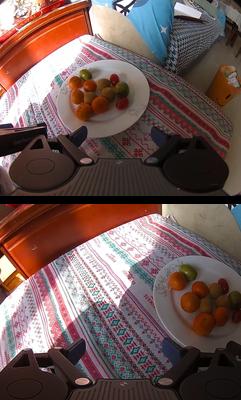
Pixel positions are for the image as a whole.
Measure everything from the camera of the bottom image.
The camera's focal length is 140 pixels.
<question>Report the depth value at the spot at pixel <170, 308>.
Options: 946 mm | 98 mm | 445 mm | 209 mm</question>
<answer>209 mm</answer>
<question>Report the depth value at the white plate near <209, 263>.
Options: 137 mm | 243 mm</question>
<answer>243 mm</answer>
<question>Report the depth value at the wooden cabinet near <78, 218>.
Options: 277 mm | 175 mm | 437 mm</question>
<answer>277 mm</answer>
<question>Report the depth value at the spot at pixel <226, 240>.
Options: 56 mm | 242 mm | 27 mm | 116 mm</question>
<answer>242 mm</answer>
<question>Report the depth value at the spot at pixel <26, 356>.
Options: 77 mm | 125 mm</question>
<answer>77 mm</answer>
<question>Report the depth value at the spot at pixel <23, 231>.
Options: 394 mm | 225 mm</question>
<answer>225 mm</answer>
